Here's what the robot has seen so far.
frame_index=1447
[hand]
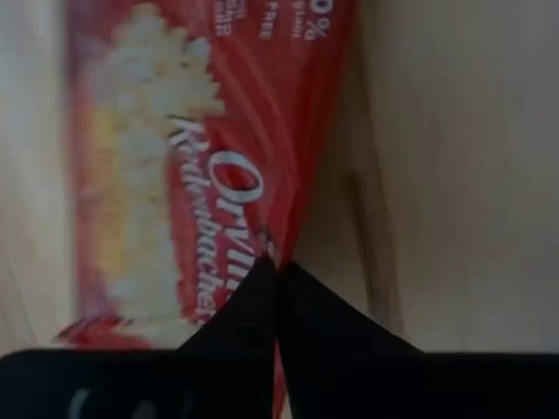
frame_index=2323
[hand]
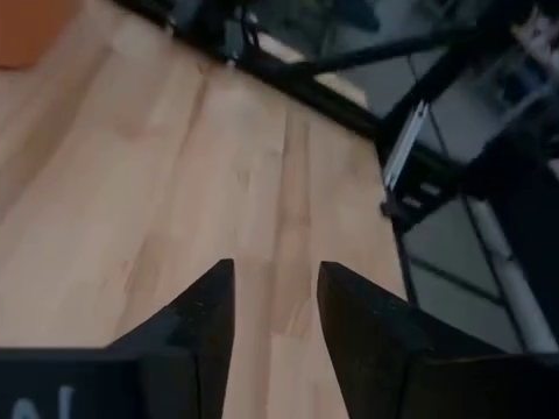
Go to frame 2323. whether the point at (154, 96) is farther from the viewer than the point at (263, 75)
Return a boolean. False
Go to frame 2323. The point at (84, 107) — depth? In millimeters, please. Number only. 398
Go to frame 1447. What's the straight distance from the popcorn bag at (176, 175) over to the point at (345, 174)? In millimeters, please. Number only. 52
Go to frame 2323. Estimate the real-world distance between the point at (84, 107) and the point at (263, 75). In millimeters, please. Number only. 331
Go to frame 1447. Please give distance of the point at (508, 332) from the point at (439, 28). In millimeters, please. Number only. 80
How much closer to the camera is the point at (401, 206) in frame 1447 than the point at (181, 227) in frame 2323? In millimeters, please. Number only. 270
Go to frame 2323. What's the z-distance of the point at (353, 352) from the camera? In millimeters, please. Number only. 83
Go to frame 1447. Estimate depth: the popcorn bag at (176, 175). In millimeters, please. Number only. 118
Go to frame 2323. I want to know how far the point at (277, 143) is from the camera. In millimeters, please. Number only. 563
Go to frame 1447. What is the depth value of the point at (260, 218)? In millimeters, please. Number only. 108
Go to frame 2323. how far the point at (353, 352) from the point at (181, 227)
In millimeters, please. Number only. 316
